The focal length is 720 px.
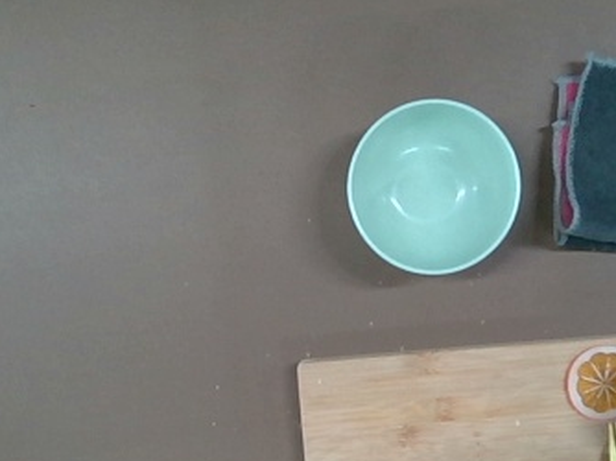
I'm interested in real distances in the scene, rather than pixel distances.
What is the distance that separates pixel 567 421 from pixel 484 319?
0.101 metres

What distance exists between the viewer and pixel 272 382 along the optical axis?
0.552 metres

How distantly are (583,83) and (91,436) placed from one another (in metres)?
0.462

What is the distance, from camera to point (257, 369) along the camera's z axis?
0.553m

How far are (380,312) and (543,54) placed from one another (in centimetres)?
23.0

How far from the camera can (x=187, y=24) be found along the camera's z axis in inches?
21.95

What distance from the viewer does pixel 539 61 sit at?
544 millimetres

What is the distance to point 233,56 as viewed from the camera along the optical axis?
556 millimetres

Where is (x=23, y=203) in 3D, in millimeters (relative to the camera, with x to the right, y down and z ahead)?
(-216, -19, 563)

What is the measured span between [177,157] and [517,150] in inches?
10.14

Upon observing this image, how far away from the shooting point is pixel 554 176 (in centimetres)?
54.2

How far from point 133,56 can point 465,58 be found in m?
0.248

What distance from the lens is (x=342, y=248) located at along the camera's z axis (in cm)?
55.0

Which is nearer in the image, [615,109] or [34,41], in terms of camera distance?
[615,109]

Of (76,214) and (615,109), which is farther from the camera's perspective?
(76,214)

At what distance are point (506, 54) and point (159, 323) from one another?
0.334m

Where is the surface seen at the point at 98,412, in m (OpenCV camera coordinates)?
(-0.164, 0.143, 0.559)

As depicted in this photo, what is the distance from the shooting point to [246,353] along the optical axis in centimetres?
55.3

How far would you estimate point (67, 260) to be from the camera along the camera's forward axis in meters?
0.561

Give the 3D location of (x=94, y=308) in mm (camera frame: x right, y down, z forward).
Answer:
(-164, 62, 560)
